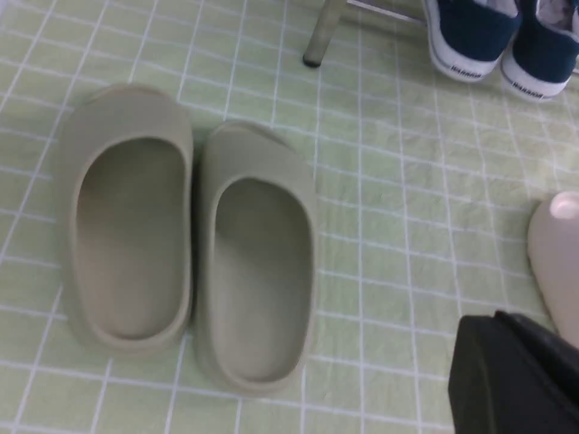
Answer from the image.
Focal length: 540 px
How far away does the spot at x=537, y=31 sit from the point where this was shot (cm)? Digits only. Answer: 52.9
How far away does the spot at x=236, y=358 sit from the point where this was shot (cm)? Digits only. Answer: 39.3
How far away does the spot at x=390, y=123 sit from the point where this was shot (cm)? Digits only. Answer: 60.4
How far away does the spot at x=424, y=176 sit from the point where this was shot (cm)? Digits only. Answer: 57.3
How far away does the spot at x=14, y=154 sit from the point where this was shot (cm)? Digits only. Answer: 45.9
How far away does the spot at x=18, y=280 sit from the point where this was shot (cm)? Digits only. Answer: 40.2
